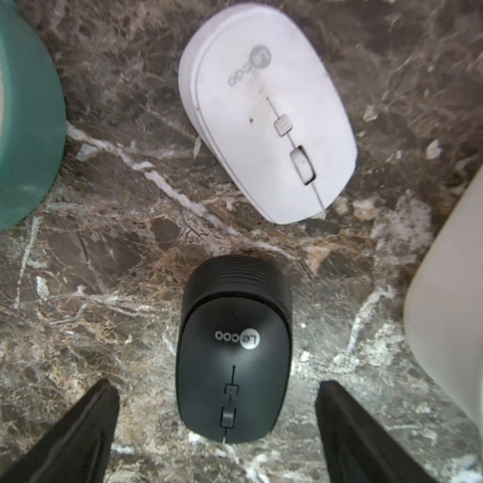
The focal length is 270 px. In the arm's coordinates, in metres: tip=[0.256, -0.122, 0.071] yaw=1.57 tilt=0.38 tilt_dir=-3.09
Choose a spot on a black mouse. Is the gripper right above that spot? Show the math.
Black mouse: at (234, 344)
Where the gripper would land: (218, 351)
Gap right in the image ≈ 0.008 m
Gap up in the image ≈ 0.003 m
Image right, in the arm's axes = (cos(yaw), sin(yaw)) = (cos(1.57), sin(1.57)) = (0.001, 1.000)
Image up, in the arm's axes = (-sin(yaw), cos(yaw)) = (-1.000, 0.001)
Move = gap right × image right + gap up × image up = 0.008 × (0.001, 1.000) + 0.003 × (-1.000, 0.001) = (-0.003, 0.008) m
New position = tip + move = (0.256, -0.122) + (-0.003, 0.008) = (0.253, -0.114) m
Distance to move = √((-0.003)² + 0.008²) = 0.009 m
Lined up (within 0.02 m)? 0.009 < 0.02, so yes
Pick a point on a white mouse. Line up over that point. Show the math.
White mouse: at (261, 101)
Where the gripper would land: (218, 351)
Gap right in the image ≈ 0.019 m
Gap up in the image ≈ 0.102 m
Image right, in the arm's axes = (cos(yaw), sin(yaw)) = (cos(1.57), sin(1.57)) = (0.001, 1.000)
Image up, in the arm's axes = (-sin(yaw), cos(yaw)) = (-1.000, 0.001)
Move = gap right × image right + gap up × image up = 0.019 × (0.001, 1.000) + 0.102 × (-1.000, 0.001) = (-0.102, 0.019) m
New position = tip + move = (0.256, -0.122) + (-0.102, 0.019) = (0.154, -0.103) m
Distance to move = √((-0.102)² + 0.019²) = 0.104 m
Lined up before the move (within 0.02 m)? 0.104 ≥ 0.02, so no
